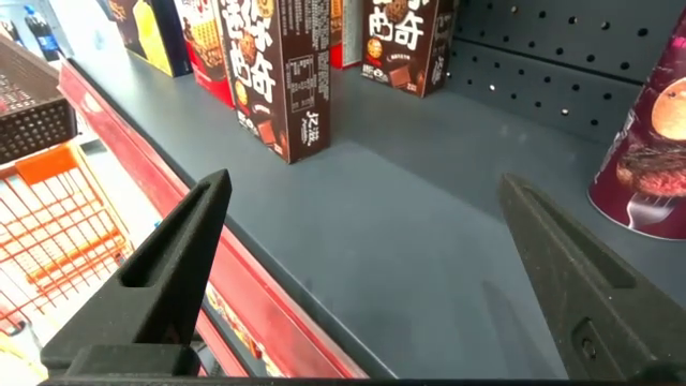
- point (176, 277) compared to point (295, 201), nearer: point (176, 277)
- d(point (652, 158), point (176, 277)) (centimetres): 27.1
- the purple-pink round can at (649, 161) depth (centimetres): 21.9
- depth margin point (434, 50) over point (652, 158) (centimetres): 13.3
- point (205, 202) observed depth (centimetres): 10.6
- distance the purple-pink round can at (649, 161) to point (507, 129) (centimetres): 12.9
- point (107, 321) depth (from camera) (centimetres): 6.9
